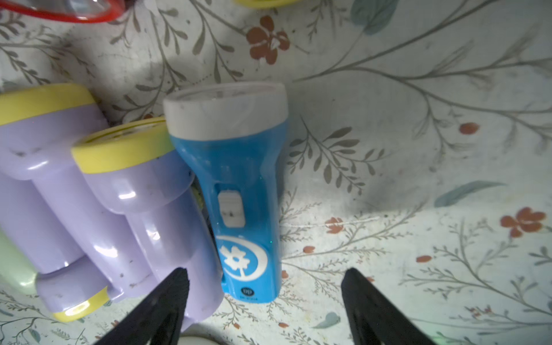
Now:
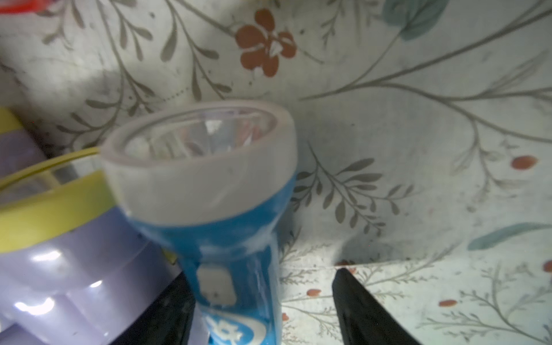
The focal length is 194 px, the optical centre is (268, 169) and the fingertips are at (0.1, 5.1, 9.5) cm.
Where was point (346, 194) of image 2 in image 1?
[331, 158]
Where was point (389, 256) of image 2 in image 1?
[370, 214]
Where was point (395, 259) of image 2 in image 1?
[375, 216]
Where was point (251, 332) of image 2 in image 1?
[256, 259]
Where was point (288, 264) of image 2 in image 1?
[287, 222]
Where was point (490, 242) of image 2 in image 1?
[452, 199]
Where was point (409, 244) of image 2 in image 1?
[385, 202]
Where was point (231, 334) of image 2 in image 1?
[240, 261]
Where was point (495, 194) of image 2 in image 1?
[450, 156]
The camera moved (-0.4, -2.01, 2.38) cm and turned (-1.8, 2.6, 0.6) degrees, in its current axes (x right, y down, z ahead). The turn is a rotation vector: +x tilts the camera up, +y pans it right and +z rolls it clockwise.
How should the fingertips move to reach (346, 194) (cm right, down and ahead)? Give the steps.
In image 1: (331, 158)
Lens distortion: small
Without the rotation = (331, 158) rotated by (1.8, -2.6, -0.6) degrees = (321, 151)
Shift in y = 151 - 194 = -43 px
Pixels from centre = 151 - 169 = -18 px
Depth = (focal length * move down - pixels from centre * move ahead) / shift = (194 * (-2.01) - (-18) * 2.38) / (-43) = (-389.94 - (-42.84)) / (-43) = -347.1 / (-43) = 8.1 cm
Right of the camera = (x - centre x) * depth / focal length = (346 - 268) * 8.1 / 194 = 3.3 cm
Down from the camera = (y - centre y) * depth / focal length = (194 - 169) * 8.1 / 194 = 1.0 cm
Offset = (right, down, depth) - fingertips = (3.3, 1.0, 8.1) - (0.1, 5.1, 9.5) = (3.2, -4.1, -1.4) cm
Between the fingers? no
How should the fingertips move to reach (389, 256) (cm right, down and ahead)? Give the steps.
In image 1: (370, 214)
Lens distortion: small
Without the rotation = (370, 214) rotated by (1.8, -2.6, -0.6) degrees = (359, 206)
Shift in y = 206 - 256 = -50 px
Pixels from centre = 206 - 169 = 37 px
Depth = (focal length * move down - pixels from centre * move ahead) / shift = (194 * (-2.01) - 37 * 2.38) / (-50) = (-389.94 - 88.06) / (-50) = -478 / (-50) = 9.6 cm
Right of the camera ≈ 6.0 cm
Down from the camera ≈ 4.0 cm
Offset = (right, down, depth) - fingertips = (6.0, 4.0, 9.6) - (0.1, 5.1, 9.5) = (5.9, -1.1, 0.1) cm
Between the fingers? no
